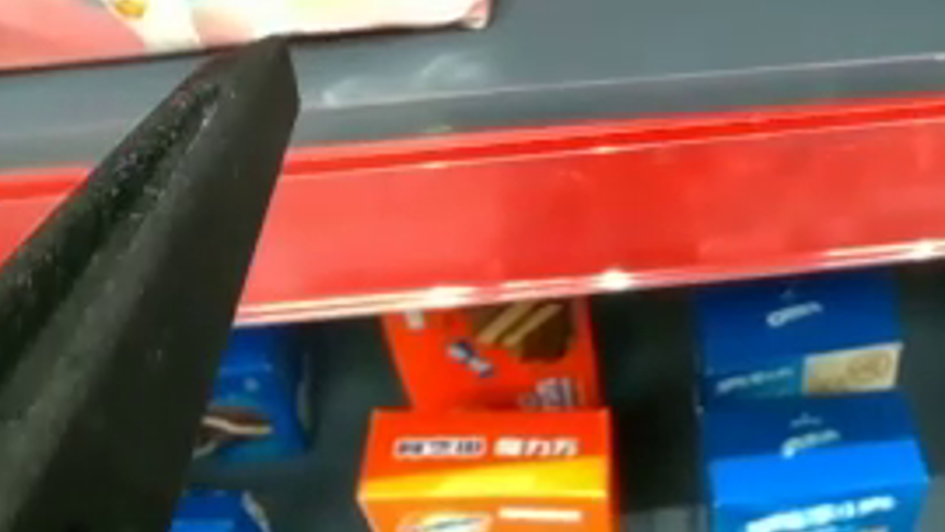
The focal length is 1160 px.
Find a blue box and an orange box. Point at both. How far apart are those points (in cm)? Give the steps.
Blue box: at (813, 509), depth ≈ 50.5 cm
Orange box: at (491, 526), depth ≈ 47.9 cm
Difference across the image ≈ 13.8 cm
Depth difference = 50.5 − 47.9 = 2.6 cm
Straight-line distance = √(difference across the image² + depth difference²) = √(13.8² + 2.6²) = 14.0 cm
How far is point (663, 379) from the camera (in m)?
0.67
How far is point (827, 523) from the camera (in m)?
0.52
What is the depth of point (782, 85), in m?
0.26
